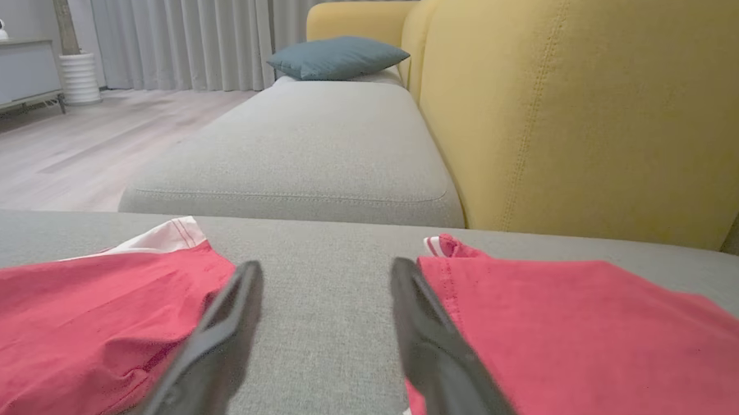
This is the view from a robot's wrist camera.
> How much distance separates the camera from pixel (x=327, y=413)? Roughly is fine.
Depth: 8 inches.
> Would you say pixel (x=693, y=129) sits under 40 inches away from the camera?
Yep
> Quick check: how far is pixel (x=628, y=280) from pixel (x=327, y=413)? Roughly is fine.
Looks like 7 inches.
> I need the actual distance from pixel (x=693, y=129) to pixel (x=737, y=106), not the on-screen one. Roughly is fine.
It's about 2 inches.
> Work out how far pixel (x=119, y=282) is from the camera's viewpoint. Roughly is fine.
Pixel (x=119, y=282) sits about 11 inches away.
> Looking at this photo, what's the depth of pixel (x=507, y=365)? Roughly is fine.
Its depth is about 8 inches.
